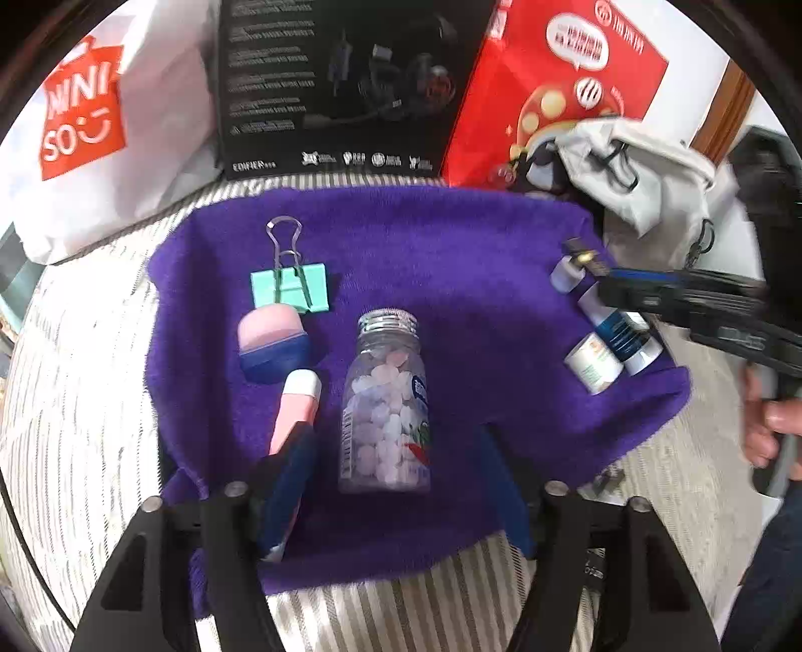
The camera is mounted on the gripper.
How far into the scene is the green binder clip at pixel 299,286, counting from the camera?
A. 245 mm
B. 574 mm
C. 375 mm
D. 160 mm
D
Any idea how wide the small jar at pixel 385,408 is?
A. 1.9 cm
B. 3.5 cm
B
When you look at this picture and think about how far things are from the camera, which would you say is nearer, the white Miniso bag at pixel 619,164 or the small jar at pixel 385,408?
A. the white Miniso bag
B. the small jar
B
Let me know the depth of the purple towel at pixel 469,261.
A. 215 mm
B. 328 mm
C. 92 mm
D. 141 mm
A
